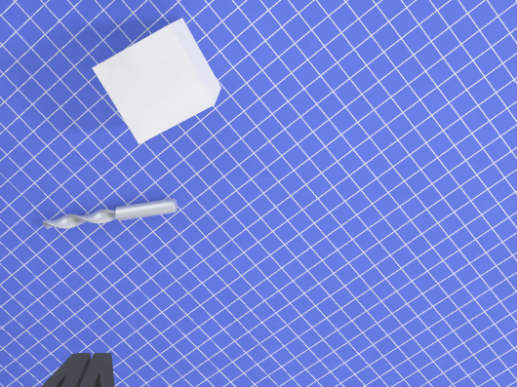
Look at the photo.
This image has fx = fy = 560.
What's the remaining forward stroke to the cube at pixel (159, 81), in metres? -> Roughly 0.170 m.
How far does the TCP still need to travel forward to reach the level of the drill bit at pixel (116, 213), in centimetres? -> 20.4 cm in the pointing direction.
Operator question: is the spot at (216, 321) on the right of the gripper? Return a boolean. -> true
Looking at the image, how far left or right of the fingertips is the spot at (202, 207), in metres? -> Estimate: 0.010 m to the right.
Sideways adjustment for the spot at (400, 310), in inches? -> Should be 5.0 in to the right.
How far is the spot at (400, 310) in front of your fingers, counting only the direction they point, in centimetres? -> Still 19.9 cm.
